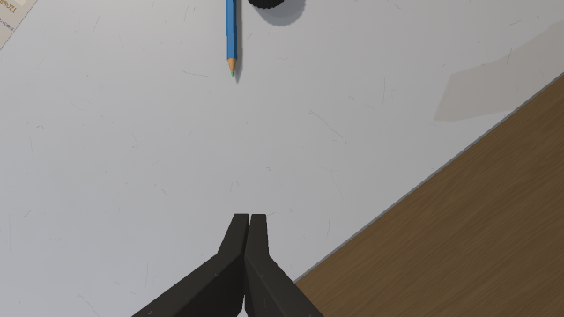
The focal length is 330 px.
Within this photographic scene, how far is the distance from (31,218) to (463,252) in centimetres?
110.2

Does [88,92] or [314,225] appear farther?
[88,92]

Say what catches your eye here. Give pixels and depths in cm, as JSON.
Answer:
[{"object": "pencil", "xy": [232, 34], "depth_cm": 24.7}]

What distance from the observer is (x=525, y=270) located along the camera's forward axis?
0.997 m

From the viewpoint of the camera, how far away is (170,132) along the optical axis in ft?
0.832

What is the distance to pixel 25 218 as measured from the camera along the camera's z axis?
25.9cm

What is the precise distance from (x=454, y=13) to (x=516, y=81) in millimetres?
66

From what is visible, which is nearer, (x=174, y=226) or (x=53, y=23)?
(x=174, y=226)

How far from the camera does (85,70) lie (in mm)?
265

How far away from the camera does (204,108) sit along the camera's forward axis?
253mm

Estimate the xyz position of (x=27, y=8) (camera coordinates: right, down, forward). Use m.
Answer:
(-0.212, -0.126, 0.274)

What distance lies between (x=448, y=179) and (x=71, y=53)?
105.3 cm

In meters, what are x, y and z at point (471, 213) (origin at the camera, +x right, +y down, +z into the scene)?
(0.593, 0.172, 1.026)

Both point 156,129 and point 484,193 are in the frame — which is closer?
point 156,129

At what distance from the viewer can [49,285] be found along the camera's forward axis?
0.253m

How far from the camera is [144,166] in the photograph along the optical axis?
25.3cm

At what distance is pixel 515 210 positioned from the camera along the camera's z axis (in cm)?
101.4

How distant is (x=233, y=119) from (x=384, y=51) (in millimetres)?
123
